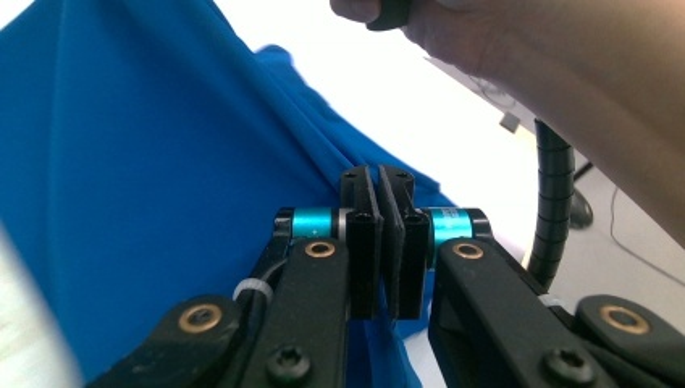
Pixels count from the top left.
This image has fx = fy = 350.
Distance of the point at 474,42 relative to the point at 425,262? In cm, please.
approx. 9.9 cm

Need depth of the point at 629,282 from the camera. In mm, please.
approx. 1264 mm

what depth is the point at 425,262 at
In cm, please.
approx. 8.6 cm

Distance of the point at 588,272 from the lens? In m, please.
approx. 1.231 m

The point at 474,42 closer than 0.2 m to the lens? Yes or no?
yes

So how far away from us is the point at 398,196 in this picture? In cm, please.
approx. 9.7 cm

